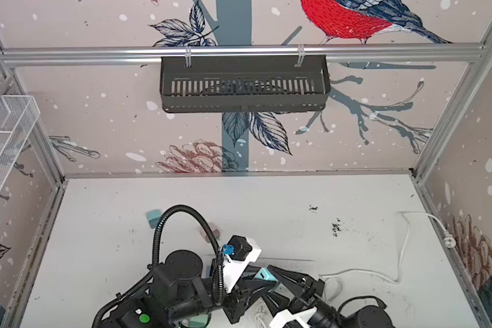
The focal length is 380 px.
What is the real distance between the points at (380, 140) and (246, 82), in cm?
46.8
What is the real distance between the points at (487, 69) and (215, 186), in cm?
80.3
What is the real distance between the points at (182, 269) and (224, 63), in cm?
59.5
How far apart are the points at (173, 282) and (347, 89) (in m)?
0.791
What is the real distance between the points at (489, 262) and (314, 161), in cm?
55.2
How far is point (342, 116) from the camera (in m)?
1.121
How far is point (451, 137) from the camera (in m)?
1.118
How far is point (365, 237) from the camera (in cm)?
107.5
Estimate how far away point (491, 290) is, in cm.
94.9
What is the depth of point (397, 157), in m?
1.222
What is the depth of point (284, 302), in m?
0.719
